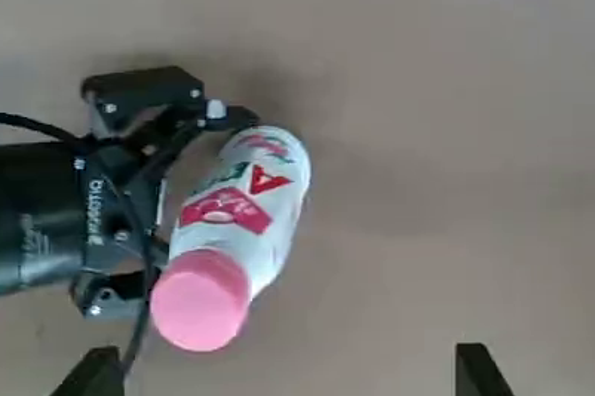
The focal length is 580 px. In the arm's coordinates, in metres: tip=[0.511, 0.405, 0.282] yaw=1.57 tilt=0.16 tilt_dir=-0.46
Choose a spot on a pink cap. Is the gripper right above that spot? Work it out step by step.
Pink cap: at (202, 306)
Going straight down, the gripper lands at: (341, 127)
Gap right in the image ≈ -0.048 m
Gap up in the image ≈ -0.030 m
Image right, in the arm's axes = (cos(yaw), sin(yaw)) = (cos(1.57), sin(1.57)) = (0.001, 1.000)
Image up, in the arm's axes = (-sin(yaw), cos(yaw)) = (-1.000, 0.001)
Move = gap right × image right + gap up × image up = -0.048 × (0.001, 1.000) + (-0.030) × (-1.000, 0.001) = (0.030, -0.048) m
Target = tip + move = (0.511, 0.405) + (0.030, -0.048) = (0.541, 0.357) m
Length of the move = √(0.030² + (-0.048)²) = 0.057 m
Lined up (within 0.02 m)? 0.057 ≥ 0.02, so no
